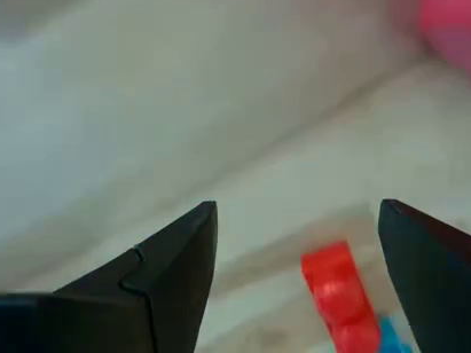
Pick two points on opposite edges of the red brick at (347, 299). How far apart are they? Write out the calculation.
Physical size ≈ 2.9 cm
Endpoints: (318, 311), (366, 292)
Size in pixels = √((366 − 318)² + (311 − 292)²) = 52 px
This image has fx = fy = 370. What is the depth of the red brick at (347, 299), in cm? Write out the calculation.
Depth = focal length × physical size / size in pixels = 370 × 2.9 / 52 = 20.6 cm
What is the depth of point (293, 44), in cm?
20.1
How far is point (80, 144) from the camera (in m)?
0.219
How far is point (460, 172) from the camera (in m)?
0.221
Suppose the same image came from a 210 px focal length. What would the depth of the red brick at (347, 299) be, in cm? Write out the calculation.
Depth = focal length × physical size / size in pixels = 210 × 2.9 / 52 = 11.7 cm
